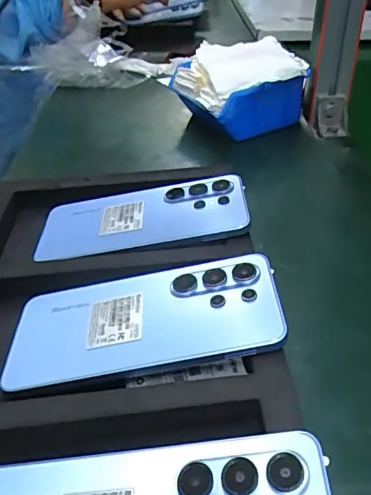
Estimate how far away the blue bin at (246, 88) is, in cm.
55.4
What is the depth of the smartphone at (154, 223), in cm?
37.5
